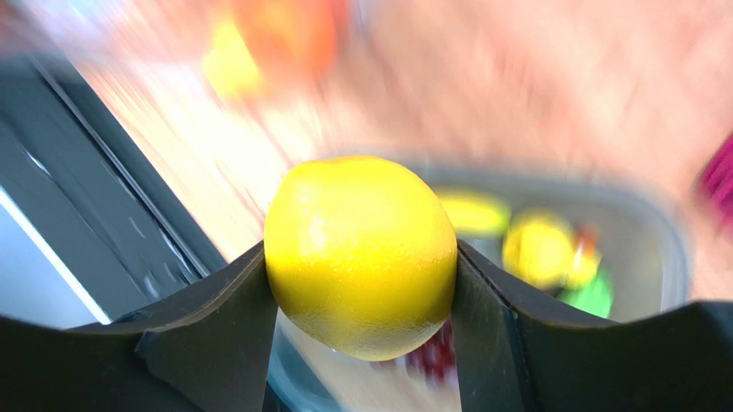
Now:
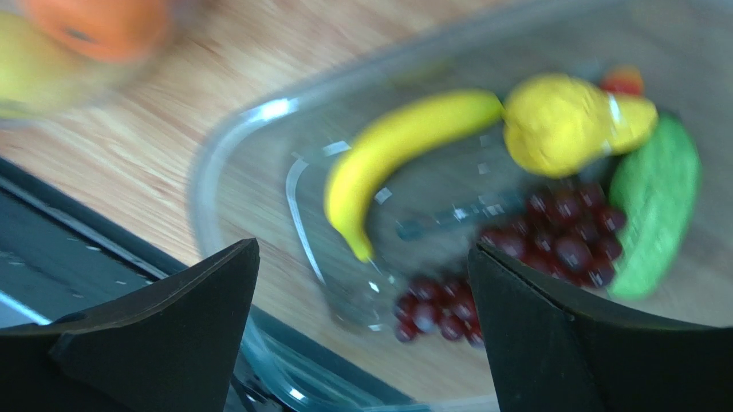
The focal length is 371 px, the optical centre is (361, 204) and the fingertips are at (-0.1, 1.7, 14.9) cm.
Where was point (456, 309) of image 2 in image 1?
[430, 355]
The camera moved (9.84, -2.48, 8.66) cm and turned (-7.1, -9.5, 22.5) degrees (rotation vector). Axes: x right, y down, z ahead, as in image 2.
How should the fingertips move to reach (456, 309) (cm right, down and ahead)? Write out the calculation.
In image 1: (430, 355)
Lens distortion: small
Corrected for the turn = (430, 355) rotated by (7.1, 9.5, -22.5) degrees = (537, 262)
Parallax in x = 537 - 456 = 81 px
Pixels from centre = 537 - 361 = 176 px
Depth = (focal length * move right - pixels from centre * move ahead) / parallax = (371 * 9.84 - 176 * 8.66) / 81 = (3650.64 - 1524.16) / 81 = 2126.48 / 81 = 26.3 cm
Right of the camera = (x - centre x) * depth / focal length = (456 - 361) * 26.3 / 371 = 6.7 cm
Down from the camera = (y - centre y) * depth / focal length = (309 - 204) * 26.3 / 371 = 7.4 cm
Offset = (right, down, depth) - fingertips = (6.7, 7.4, 26.3) - (-0.1, 1.7, 14.9) = (6.8, 5.7, 11.4) cm
Between the fingers? no
